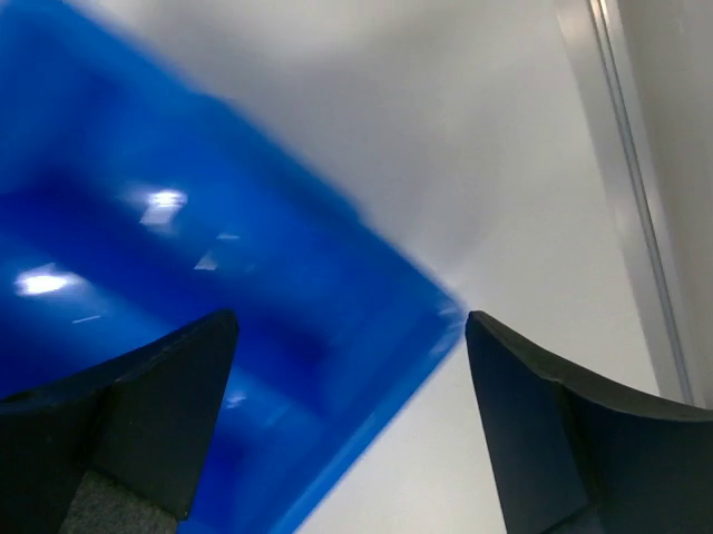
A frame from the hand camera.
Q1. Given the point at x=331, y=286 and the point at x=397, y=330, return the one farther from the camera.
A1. Of the point at x=331, y=286 and the point at x=397, y=330, the more distant from the viewpoint is the point at x=331, y=286.

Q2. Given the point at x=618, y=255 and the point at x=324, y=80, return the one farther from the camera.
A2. Of the point at x=618, y=255 and the point at x=324, y=80, the more distant from the viewpoint is the point at x=618, y=255.

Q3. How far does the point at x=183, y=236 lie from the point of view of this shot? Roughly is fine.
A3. The distance between the lens and the point at x=183, y=236 is 23 cm.

